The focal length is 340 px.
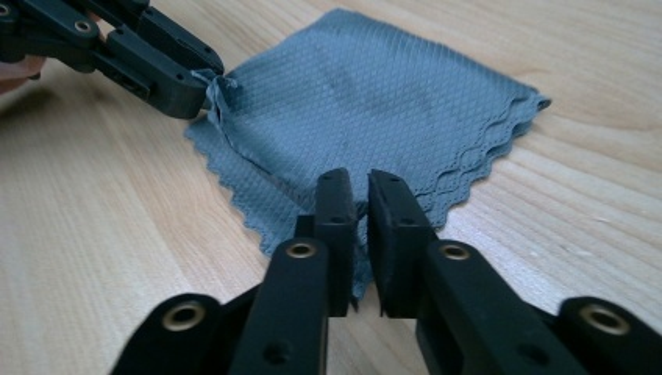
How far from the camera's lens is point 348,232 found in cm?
7.4

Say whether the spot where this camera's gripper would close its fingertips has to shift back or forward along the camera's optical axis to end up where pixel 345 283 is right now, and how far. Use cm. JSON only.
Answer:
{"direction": "back", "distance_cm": 3.8}

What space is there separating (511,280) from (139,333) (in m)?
0.11

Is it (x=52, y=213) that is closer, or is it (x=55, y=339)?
(x=55, y=339)

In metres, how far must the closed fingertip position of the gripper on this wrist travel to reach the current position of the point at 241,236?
0.05

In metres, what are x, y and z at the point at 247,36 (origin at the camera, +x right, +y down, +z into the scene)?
(-0.052, -0.094, 0.212)

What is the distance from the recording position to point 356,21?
0.571ft

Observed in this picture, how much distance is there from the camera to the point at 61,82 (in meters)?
0.22

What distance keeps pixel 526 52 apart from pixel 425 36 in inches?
1.99

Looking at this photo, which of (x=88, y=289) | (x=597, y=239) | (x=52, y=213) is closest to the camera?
(x=597, y=239)

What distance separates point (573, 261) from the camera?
0.11 metres

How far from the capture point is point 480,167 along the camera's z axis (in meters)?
0.13

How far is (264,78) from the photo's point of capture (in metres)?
0.17

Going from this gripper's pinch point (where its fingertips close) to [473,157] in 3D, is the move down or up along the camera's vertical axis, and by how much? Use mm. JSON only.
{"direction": "up", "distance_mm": 19}

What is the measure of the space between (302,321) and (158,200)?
4.99 inches

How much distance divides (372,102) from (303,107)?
0.03 meters

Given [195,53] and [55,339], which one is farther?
[195,53]

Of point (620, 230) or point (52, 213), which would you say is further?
point (52, 213)

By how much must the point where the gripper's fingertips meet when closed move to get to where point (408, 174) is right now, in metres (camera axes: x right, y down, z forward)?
(0.021, -0.012, 0.018)

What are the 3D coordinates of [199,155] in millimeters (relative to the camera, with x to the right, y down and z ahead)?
(-64, -15, 164)

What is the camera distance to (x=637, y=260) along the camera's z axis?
107 mm

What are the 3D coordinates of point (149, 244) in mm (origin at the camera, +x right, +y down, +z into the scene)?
(-76, 24, 142)

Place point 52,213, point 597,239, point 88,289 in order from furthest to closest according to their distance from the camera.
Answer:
point 52,213 > point 88,289 > point 597,239

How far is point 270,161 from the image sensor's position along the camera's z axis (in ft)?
0.47

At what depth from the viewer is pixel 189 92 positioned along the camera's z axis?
0.14 meters

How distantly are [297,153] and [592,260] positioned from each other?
111 millimetres
